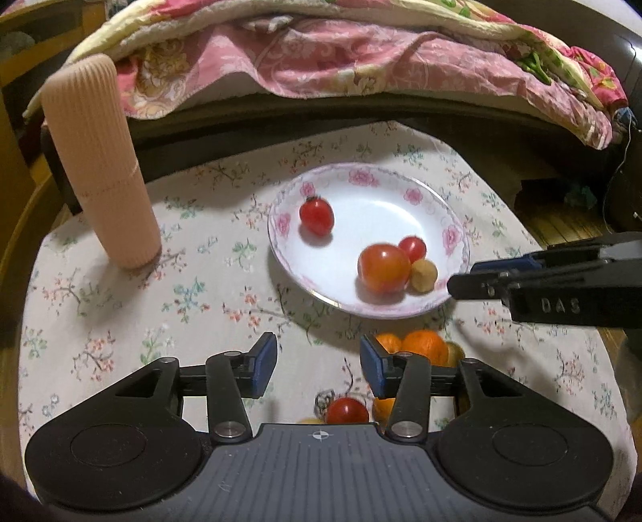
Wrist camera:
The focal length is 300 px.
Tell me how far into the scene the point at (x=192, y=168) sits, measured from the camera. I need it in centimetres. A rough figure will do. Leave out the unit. 32
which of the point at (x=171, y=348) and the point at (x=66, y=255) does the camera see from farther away point at (x=66, y=255)
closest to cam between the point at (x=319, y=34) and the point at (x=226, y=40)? point at (x=226, y=40)
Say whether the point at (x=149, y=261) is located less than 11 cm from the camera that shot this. No
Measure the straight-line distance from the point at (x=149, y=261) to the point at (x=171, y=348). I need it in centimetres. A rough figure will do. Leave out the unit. 10
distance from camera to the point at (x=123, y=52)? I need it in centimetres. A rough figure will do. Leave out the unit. 20
